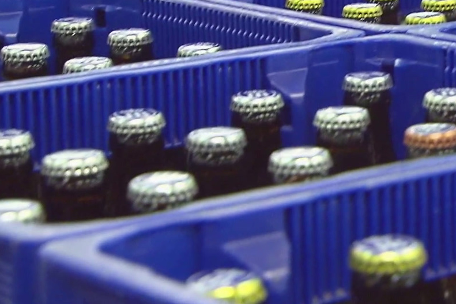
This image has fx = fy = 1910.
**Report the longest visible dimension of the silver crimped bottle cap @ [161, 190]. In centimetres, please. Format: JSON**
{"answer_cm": 3.1}

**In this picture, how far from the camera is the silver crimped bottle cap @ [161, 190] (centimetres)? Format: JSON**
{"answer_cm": 82.4}

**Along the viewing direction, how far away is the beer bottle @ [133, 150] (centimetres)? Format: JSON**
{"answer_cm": 96.0}

